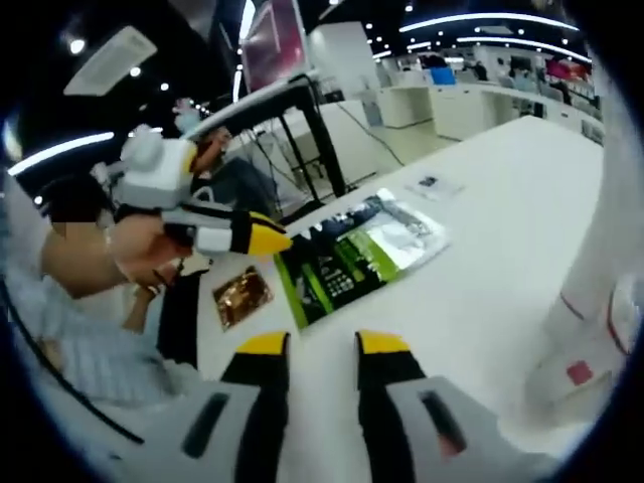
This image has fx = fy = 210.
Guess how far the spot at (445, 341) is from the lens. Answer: About 108 millimeters
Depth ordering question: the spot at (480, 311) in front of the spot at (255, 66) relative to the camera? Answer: Yes
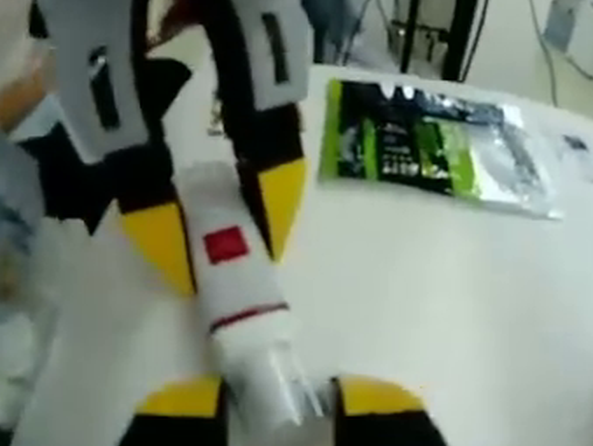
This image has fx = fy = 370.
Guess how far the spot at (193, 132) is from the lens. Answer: About 226 millimeters
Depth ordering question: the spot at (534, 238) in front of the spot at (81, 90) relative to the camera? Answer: No
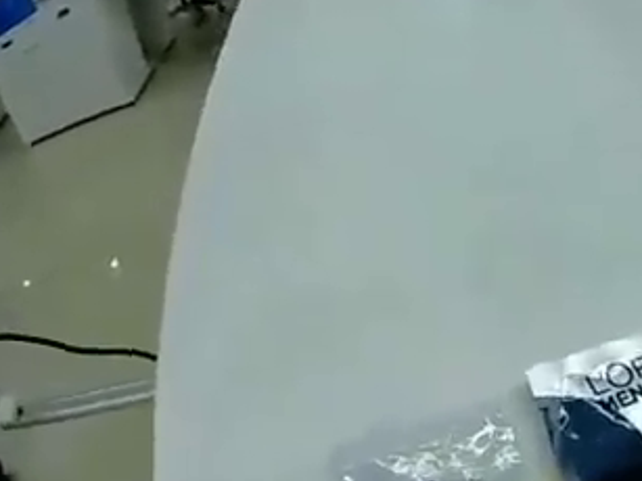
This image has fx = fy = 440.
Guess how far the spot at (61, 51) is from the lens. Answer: About 1847 millimeters
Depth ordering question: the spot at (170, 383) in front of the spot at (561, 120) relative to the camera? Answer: Yes
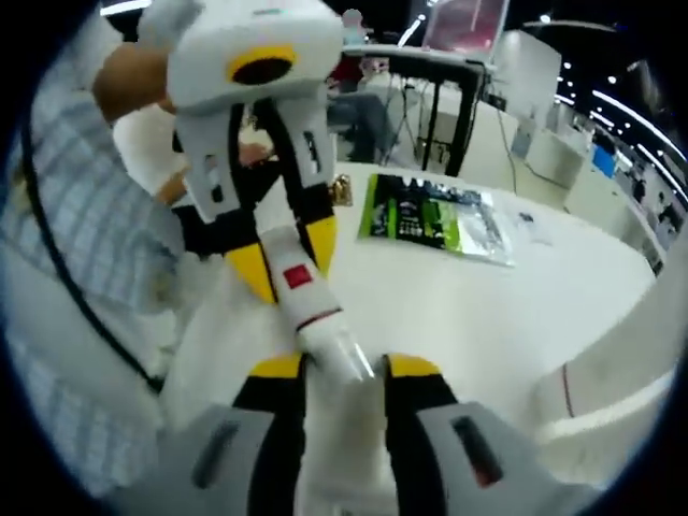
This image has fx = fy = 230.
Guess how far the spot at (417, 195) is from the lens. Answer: About 237 millimeters
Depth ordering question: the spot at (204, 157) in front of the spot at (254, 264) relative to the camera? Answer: Yes
